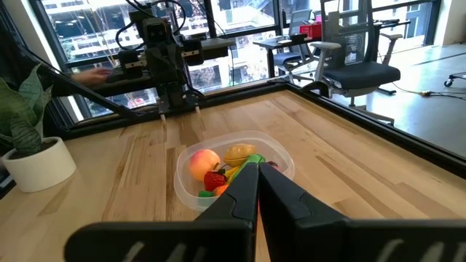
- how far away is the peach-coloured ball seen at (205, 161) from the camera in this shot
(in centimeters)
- Looks like 38.4 cm.
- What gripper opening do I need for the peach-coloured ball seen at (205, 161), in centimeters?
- About 5.3 cm, judging by the image.
